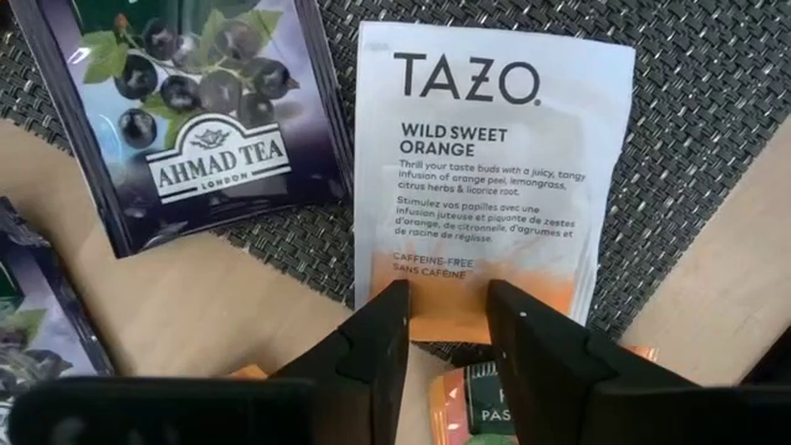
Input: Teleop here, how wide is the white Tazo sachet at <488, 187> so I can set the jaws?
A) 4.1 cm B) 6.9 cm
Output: B)
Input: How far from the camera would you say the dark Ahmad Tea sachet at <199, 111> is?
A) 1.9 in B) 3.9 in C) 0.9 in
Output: B)
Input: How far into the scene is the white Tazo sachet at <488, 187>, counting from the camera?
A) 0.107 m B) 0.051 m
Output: A)
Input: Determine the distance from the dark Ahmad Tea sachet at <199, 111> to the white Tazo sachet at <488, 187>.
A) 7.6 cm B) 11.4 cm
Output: A)
